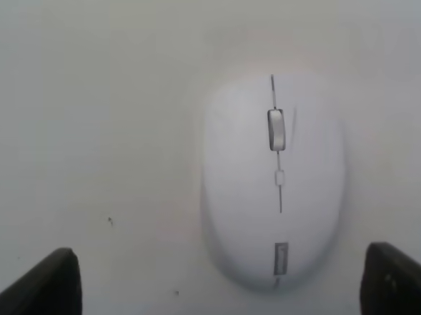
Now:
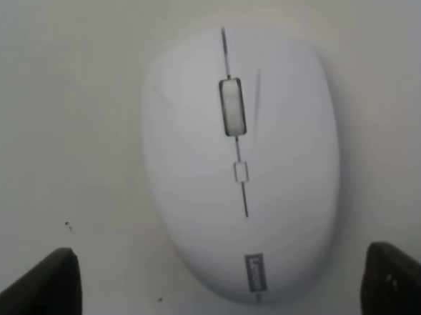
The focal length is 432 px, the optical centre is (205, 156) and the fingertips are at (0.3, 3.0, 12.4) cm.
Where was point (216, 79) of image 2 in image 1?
[266, 109]
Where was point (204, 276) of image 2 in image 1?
[235, 260]
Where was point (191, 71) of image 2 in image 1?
[247, 102]
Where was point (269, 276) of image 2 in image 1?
[290, 262]
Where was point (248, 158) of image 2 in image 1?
[285, 168]
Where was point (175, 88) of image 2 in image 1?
[233, 113]
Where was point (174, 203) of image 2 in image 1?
[223, 200]
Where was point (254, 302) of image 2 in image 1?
[271, 286]
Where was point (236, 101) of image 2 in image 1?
[280, 125]
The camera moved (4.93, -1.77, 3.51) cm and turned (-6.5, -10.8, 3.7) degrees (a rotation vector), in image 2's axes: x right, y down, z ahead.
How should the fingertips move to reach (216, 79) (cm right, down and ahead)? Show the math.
Match in image 1: (266, 109)
Lens distortion: small
Without the rotation = (266, 109) rotated by (6.5, 10.8, -3.7) degrees = (349, 48)
Disparity in x = 349 - 216 = 133 px
Pixels from centre = 349 - 205 = 144 px
Depth = (focal length * move right - pixels from centre * move ahead) / disparity = (432 * 4.93 - 144 * 3.51) / 133 = (2129.76 - 505.44) / 133 = 1624.32 / 133 = 12.2 cm
Right of the camera = (x - centre x) * depth / focal length = (216 - 205) * 12.2 / 432 = 0.3 cm
Down from the camera = (y - centre y) * depth / focal length = (79 - 156) * 12.2 / 432 = -2.2 cm
Offset = (right, down, depth) - fingertips = (0.3, -2.2, 12.2) - (0.3, 3.0, 12.4) = (0.0, -5.2, -0.2) cm
Between the fingers? no
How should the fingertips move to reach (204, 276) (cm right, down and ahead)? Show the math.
Match in image 1: (235, 260)
Lens distortion: small
Without the rotation = (235, 260) rotated by (6.5, 10.8, -3.7) degrees = (323, 207)
Disparity in x = 323 - 204 = 119 px
Pixels from centre = 323 - 205 = 118 px
Depth = (focal length * move right - pixels from centre * move ahead) / disparity = (432 * 4.93 - 118 * 3.51) / 119 = (2129.76 - 414.18) / 119 = 1715.58 / 119 = 14.4 cm
Right of the camera = (x - centre x) * depth / focal length = (204 - 205) * 14.4 / 432 = 0.0 cm
Down from the camera = (y - centre y) * depth / focal length = (276 - 156) * 14.4 / 432 = 4.0 cm
Offset = (right, down, depth) - fingertips = (0.0, 4.0, 14.4) - (0.3, 3.0, 12.4) = (-0.3, 1.0, 2.0) cm
Between the fingers? no
